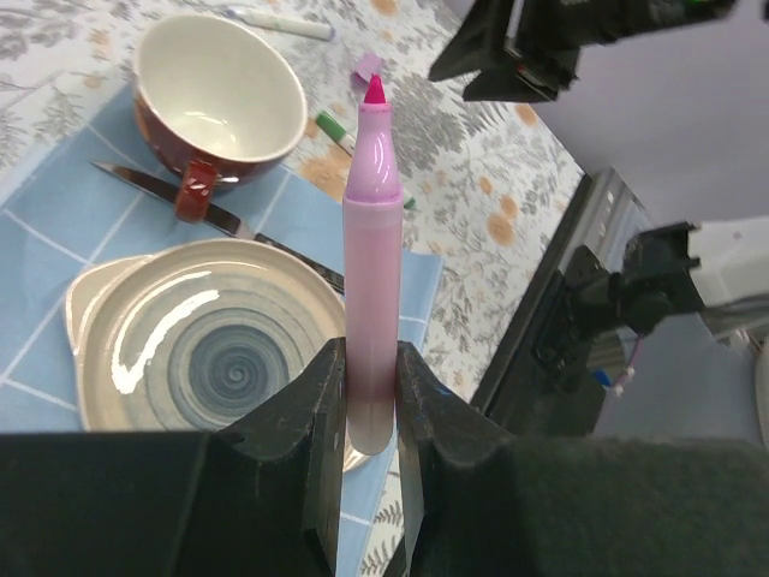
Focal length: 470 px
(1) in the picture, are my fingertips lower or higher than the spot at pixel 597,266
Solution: lower
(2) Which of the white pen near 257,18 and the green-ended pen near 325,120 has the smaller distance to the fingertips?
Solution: the green-ended pen
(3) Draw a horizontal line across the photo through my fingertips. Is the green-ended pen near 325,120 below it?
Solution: no
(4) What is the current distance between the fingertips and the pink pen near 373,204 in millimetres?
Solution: about 58 mm
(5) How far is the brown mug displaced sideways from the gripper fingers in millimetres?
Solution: 118 mm to the left
